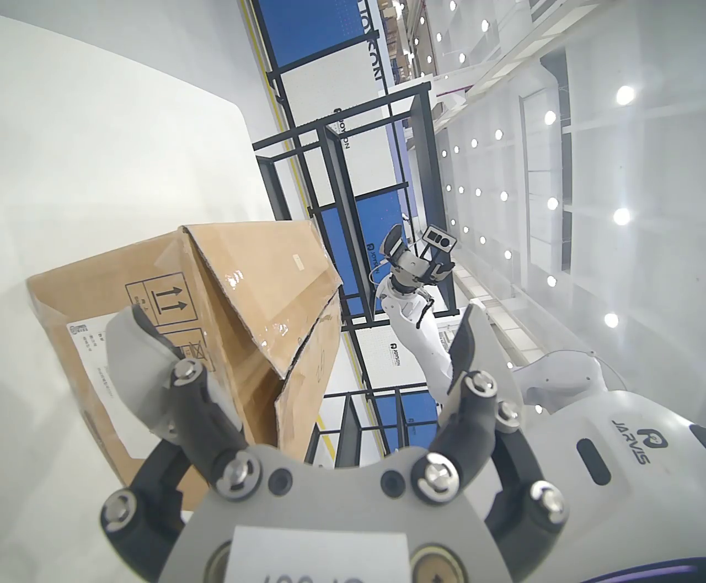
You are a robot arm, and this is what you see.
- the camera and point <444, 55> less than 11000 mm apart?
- yes
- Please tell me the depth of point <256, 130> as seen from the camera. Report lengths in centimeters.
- 221.9 cm
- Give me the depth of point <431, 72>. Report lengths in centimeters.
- 494.8 cm
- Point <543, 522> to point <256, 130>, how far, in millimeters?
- 2722 mm
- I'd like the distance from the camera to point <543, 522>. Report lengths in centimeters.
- 5.7 cm
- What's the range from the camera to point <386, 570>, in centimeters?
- 4.1 cm
